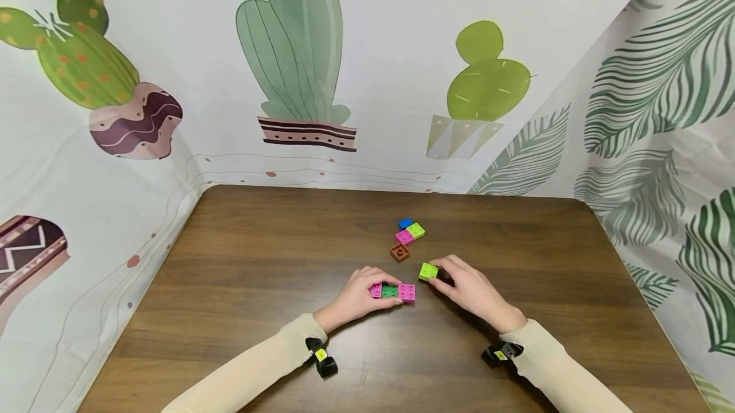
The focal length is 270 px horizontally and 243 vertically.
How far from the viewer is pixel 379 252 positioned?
60.2 cm

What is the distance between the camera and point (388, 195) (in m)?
0.716

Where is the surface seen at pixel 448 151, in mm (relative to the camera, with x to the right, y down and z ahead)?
(165, -126, 560)

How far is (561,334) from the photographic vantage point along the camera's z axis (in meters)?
0.496

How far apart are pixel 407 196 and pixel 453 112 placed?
0.971 feet

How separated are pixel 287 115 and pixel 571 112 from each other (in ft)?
1.645

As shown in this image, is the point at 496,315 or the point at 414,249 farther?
the point at 414,249

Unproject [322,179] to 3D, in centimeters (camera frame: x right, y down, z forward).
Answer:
(-11.7, -7.6, 68.3)

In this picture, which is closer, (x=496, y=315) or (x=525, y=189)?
(x=496, y=315)

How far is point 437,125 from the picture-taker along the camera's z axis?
0.493 meters

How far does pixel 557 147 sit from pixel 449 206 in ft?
0.873

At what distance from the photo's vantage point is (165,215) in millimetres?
568

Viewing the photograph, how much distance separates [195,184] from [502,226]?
29.55 inches

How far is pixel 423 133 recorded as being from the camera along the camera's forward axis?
0.514m

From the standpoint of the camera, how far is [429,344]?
484 millimetres

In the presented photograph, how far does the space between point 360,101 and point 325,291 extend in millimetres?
406

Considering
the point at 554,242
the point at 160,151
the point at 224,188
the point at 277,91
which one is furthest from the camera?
the point at 224,188

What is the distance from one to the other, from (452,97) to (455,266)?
12.69 inches

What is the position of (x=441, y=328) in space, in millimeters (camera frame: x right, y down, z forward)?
(135, 252, 503)

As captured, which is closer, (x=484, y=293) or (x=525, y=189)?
(x=484, y=293)

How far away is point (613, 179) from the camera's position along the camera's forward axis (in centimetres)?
55.3

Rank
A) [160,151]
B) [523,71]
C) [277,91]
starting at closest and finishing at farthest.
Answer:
[523,71] → [277,91] → [160,151]

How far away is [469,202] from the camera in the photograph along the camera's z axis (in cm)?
70.3
